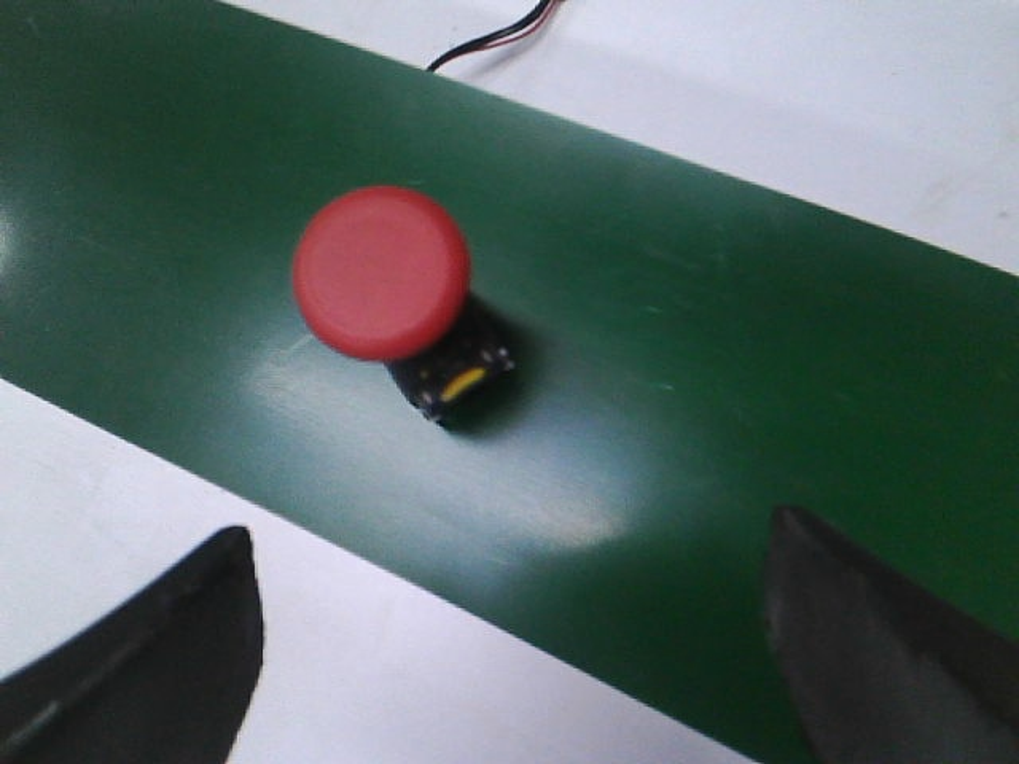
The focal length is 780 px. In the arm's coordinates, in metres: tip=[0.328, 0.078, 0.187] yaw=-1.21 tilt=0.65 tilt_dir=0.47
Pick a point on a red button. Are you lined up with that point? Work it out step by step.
Red button: pixel (384, 258)
Spot straight below the gripper: (556, 585)
Error right in the image ≈ -0.029 m
Error up in the image ≈ 0.063 m
Image right, in the arm's axes = (cos(yaw), sin(yaw)) = (cos(-1.21), sin(-1.21)) = (0.353, -0.936)
Image up, in the arm's axes = (-sin(yaw), cos(yaw)) = (0.936, 0.353)
Move = error right · image right + error up · image up = -0.029 · (0.353, -0.936) + 0.063 · (0.936, 0.353) = (0.049, 0.049) m
Goal = tip + move = (0.328, 0.078) + (0.049, 0.049) = (0.377, 0.127) m
Length of the move = √(0.049² + 0.049²) = 0.069 m
Lined up (within 0.02 m)? 0.069 ≥ 0.02, so no
